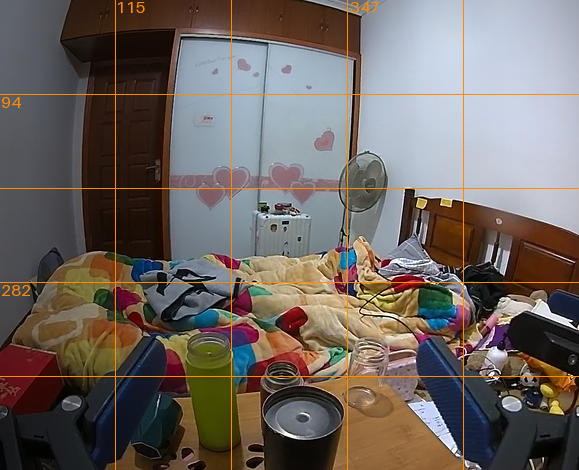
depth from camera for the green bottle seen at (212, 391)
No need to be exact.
0.33 metres

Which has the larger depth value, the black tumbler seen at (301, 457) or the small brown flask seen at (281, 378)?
the small brown flask

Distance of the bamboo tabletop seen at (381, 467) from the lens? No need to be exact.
0.32 metres

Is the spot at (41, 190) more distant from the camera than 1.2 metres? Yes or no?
yes

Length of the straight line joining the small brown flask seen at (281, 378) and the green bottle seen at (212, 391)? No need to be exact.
0.09 metres

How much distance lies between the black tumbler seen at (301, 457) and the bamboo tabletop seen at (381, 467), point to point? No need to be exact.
0.25 metres

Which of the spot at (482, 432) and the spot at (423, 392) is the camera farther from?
the spot at (423, 392)

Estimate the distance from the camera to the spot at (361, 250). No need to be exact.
1.21 metres

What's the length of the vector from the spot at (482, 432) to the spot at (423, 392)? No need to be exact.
0.84 metres

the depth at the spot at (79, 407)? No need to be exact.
0.07 metres

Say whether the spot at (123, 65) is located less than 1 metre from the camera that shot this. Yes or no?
no

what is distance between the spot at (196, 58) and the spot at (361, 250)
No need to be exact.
1.91 metres

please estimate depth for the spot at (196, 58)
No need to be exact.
1.98 metres

